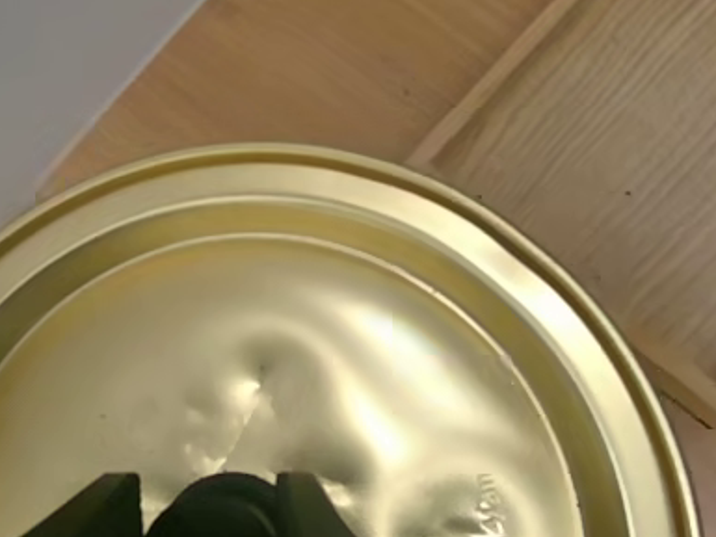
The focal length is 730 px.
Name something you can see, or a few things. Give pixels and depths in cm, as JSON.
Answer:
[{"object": "wooden tray", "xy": [685, 158], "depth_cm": 31.3}]

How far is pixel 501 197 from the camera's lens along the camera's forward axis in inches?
12.54

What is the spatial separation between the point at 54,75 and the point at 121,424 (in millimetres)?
237

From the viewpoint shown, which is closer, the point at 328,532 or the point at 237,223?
the point at 328,532

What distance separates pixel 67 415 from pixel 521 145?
23.7 cm

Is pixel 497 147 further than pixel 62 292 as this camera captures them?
Yes

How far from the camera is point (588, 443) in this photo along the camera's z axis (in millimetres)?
136

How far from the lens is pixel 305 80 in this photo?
1.163 feet

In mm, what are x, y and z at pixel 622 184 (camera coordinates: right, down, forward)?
(108, -34, 313)

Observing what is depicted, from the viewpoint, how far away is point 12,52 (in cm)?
29.7

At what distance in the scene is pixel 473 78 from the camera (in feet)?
1.126

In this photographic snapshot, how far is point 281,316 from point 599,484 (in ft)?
0.221

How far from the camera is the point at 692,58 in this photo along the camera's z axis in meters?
0.323

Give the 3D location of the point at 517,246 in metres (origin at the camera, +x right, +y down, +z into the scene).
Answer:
(0.030, -0.004, 0.141)

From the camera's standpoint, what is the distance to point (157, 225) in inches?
5.72

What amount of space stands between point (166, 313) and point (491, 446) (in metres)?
0.070

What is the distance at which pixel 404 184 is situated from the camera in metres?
0.144
